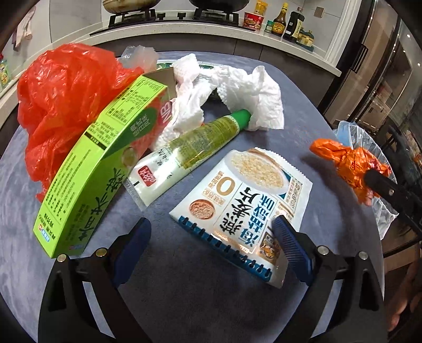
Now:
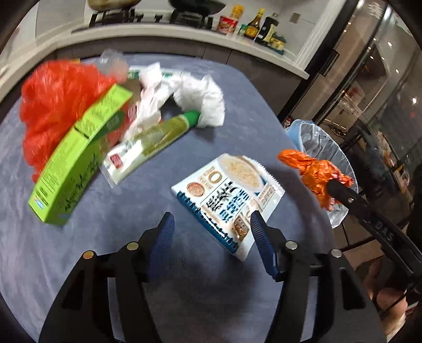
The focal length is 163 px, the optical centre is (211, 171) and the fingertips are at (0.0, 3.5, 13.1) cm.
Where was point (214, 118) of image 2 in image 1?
[273, 119]
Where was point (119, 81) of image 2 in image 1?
[148, 71]
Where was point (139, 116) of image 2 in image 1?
[176, 117]
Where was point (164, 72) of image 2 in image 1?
[202, 64]
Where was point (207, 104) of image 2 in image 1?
[265, 102]
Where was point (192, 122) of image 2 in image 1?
[242, 124]
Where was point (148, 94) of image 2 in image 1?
[185, 88]
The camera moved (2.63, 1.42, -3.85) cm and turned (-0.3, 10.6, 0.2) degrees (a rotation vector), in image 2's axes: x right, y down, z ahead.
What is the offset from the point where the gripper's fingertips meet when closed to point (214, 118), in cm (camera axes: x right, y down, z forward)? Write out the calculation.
Same point in image 1: (273, 119)
Lens distortion: too large to triangulate
Estimated depth ≈ 18.1 cm
Right of the camera ≈ 0.4 cm
Down from the camera ≈ -6.2 cm
Offset = (right, down, depth) - fingertips = (0.4, -6.2, 18.1) - (0.0, 3.5, 13.1) = (0.4, -9.7, 5.0) cm
Between the fingers? no
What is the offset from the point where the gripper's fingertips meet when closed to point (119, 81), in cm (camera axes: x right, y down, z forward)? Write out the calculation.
Same point in image 1: (148, 71)
Lens distortion: too large to triangulate
Estimated depth ≈ 13.6 cm
Right of the camera ≈ -9.9 cm
Down from the camera ≈ -9.7 cm
Offset = (right, down, depth) - fingertips = (-9.9, -9.7, 13.6) - (0.0, 3.5, 13.1) = (-9.9, -13.2, 0.5) cm
Between the fingers? no
